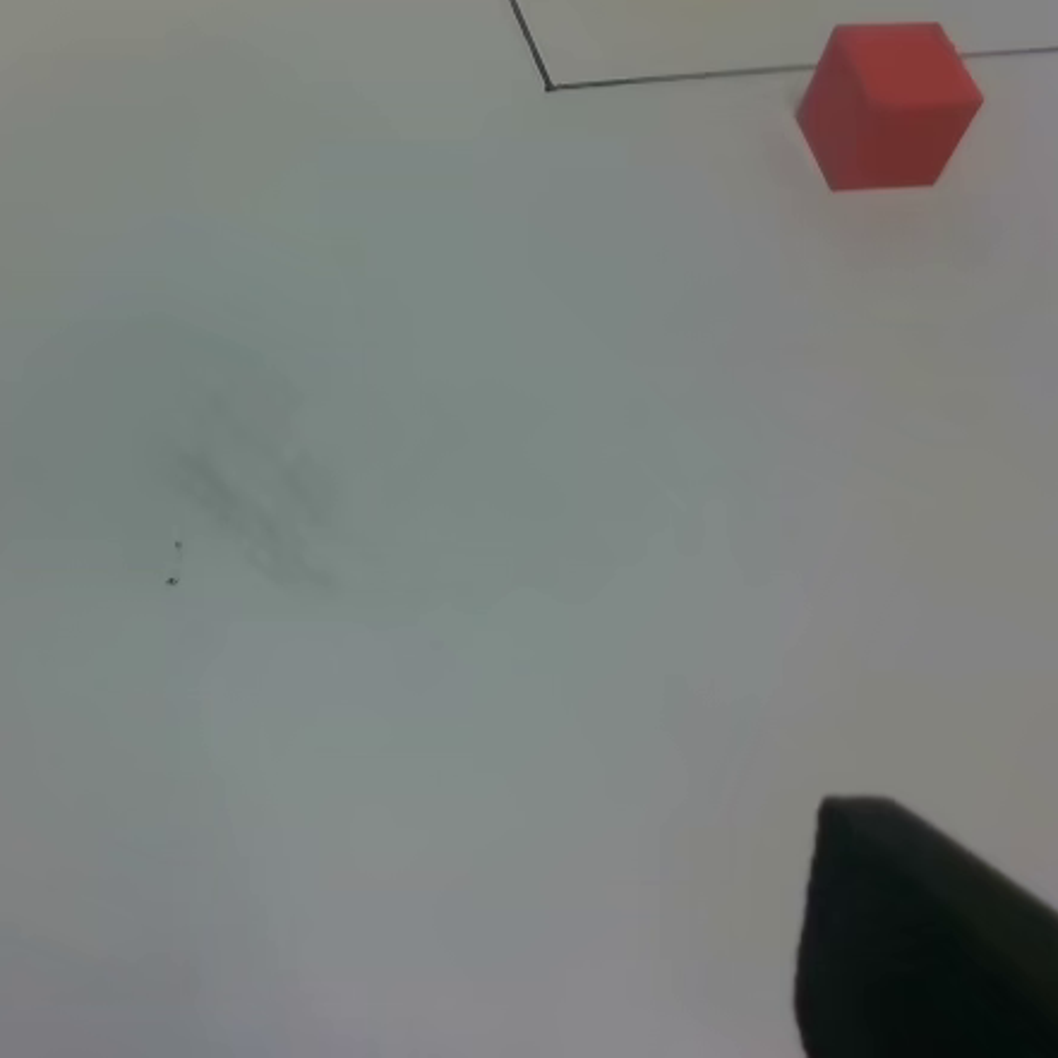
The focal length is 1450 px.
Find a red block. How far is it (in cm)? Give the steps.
Position in the image: (891, 99)
Edge pixels: (800, 106), (980, 106)
Size in pixels = 980 - 800 = 180 px
Real size ~ 6.0 cm
Depth = focal length * real size / size in pixels = 1450 * 6.0 / 180 = 48.3 cm
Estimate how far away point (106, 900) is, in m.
0.344
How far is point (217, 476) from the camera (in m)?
0.415
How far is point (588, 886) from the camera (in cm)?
35.6
